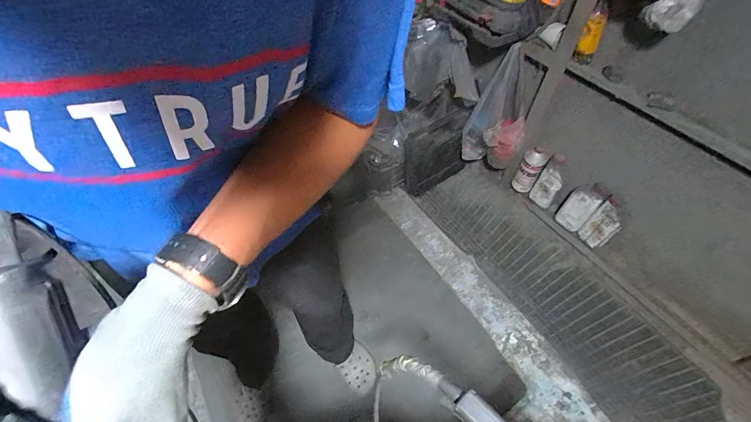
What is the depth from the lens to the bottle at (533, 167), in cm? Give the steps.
Edges: (542, 148), (515, 191)
True size parallel to the image plane ~ 20.1 cm
Apparent size = sqrt((542 - 515)**2 + (191 - 148)**2) = 51 px
Focal length ~ 360 px
Distance = focal length * true size / apparent size = 360 * 20.1 / 51 = 141.9 cm
